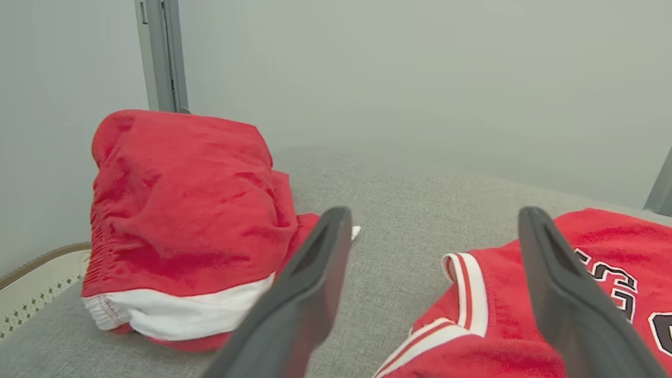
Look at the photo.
How far does the camera sit from the surface at 102,111? ~0.732 metres
How far apart, point to point, are the surface at 374,258 and the surface at 24,48? ~0.540 metres
Depth check: which is nearer the camera, the surface at 24,48 or the surface at 101,275? the surface at 101,275
Of the surface at 620,277 and the surface at 365,144, which sits deeper in the scene? the surface at 365,144
i need the depth for the surface at 41,102 ~0.632 metres
Estimate the distance from the camera to the surface at 374,258. ~0.345 metres
How far is the surface at 41,102 from the surface at 102,111? ~0.104 metres
